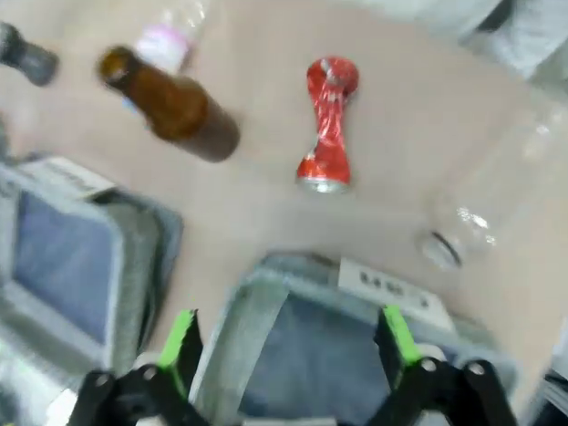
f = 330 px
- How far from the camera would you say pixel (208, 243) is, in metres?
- 0.347 m
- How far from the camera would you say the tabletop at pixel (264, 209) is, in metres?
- 0.342 m
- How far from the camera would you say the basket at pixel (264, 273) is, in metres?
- 0.247 m
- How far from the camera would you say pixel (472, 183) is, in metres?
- 0.317 m
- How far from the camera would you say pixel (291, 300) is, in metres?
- 0.325 m
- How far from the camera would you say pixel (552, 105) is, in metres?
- 0.304 m
